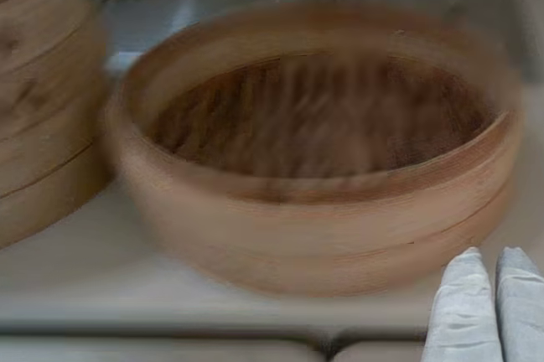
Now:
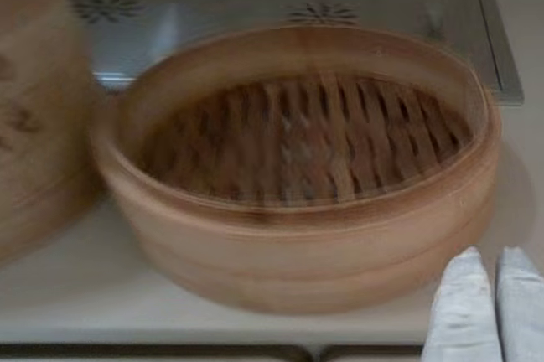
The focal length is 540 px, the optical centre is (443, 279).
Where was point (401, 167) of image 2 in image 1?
[420, 146]
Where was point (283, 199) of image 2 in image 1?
[297, 176]
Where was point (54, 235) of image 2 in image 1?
[64, 212]
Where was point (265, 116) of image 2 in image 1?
[280, 94]
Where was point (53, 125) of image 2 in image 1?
[62, 98]
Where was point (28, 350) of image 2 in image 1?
[36, 330]
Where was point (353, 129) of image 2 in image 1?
[370, 108]
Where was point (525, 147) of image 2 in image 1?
out of view
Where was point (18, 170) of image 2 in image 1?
[27, 144]
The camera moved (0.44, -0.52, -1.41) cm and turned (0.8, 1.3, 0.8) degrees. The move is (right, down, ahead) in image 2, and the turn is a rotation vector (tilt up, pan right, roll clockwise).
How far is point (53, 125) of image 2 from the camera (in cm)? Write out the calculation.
In image 1: (62, 98)
Lens distortion: too large to triangulate
Estimated depth ≈ 34.0 cm
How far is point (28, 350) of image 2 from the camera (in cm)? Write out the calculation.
In image 1: (36, 330)
Lens distortion: too large to triangulate
Estimated depth ≈ 33.3 cm
